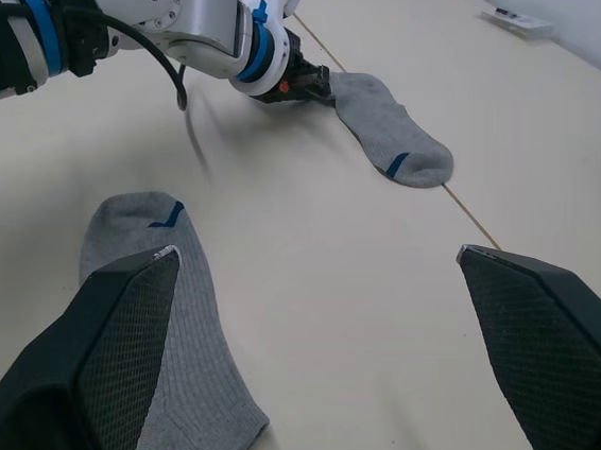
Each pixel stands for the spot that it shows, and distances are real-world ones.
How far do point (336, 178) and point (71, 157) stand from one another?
0.740 feet

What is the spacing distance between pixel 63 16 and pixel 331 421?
0.26 m

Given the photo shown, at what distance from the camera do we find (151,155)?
1.168 ft

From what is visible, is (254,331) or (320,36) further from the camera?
(320,36)

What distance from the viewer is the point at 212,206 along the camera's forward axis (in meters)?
0.33

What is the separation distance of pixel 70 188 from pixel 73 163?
0.03 metres

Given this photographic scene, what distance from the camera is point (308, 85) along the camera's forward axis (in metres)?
0.41

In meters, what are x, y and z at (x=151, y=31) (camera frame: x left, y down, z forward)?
(0.098, -0.128, 0.270)

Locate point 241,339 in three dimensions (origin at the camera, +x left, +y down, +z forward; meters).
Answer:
(0.036, 0.069, 0.254)

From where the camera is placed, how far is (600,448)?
0.06 metres

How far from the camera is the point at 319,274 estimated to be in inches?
11.81

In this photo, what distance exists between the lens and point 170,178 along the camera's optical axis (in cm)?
34.0

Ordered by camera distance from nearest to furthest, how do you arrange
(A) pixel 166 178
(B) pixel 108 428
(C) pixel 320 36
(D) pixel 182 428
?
(B) pixel 108 428 → (D) pixel 182 428 → (A) pixel 166 178 → (C) pixel 320 36

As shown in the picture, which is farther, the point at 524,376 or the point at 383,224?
the point at 383,224

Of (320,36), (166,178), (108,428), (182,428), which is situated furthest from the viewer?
(320,36)

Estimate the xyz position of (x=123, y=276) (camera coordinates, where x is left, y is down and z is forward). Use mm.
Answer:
(31, 9, 74)

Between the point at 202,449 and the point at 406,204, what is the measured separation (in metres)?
0.25

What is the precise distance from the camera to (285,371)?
0.24 m

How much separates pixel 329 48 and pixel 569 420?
579 mm

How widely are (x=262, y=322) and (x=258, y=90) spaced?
0.21 metres

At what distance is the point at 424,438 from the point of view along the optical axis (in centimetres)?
23.5

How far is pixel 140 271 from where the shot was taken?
7.8 centimetres

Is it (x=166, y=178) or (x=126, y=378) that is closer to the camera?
(x=126, y=378)
